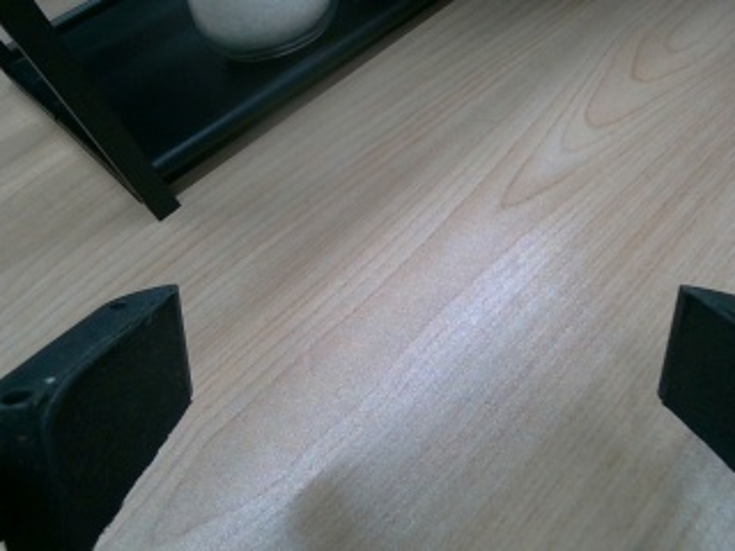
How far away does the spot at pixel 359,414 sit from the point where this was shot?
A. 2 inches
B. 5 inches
B
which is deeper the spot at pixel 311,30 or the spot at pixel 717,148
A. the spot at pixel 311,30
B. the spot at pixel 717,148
A
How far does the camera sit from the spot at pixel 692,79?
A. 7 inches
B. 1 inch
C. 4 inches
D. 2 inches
A
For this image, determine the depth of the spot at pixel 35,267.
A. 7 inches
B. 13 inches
A
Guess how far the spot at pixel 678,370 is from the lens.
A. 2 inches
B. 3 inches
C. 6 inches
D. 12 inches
B
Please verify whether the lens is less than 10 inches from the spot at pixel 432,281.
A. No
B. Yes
B
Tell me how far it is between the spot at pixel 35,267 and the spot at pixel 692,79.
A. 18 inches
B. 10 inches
B
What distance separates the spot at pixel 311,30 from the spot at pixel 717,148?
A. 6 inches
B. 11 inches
A
